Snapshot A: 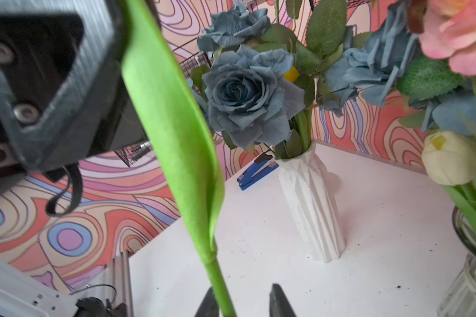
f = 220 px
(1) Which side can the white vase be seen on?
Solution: right
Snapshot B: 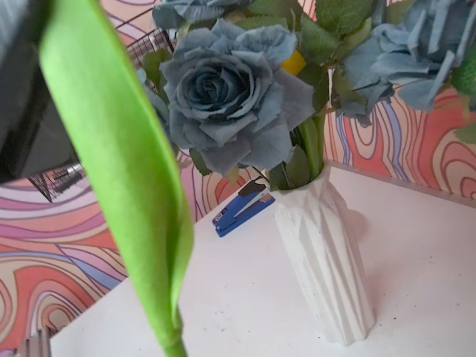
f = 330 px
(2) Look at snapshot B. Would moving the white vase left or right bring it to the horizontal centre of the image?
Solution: left
